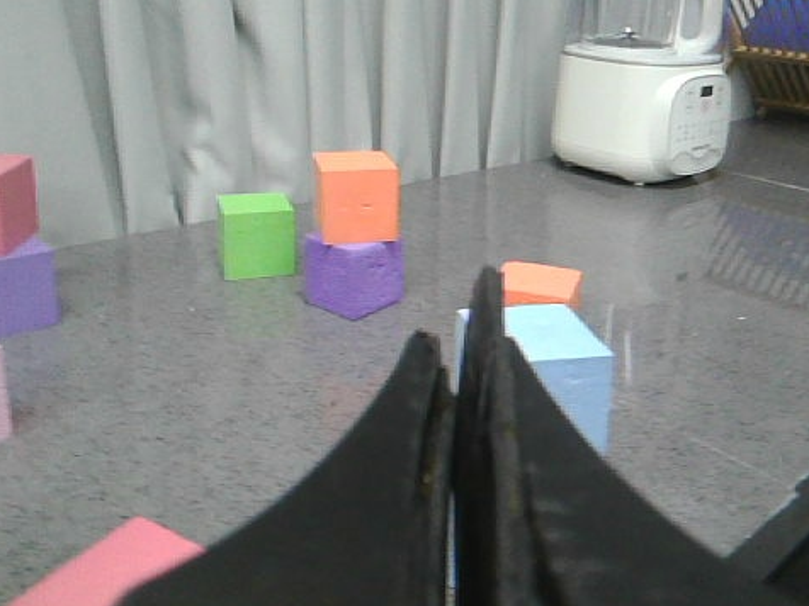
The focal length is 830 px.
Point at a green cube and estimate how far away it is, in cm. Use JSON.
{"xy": [255, 221], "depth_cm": 72.6}
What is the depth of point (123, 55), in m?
0.78
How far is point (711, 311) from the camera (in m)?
0.73
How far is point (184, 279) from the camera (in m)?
0.73
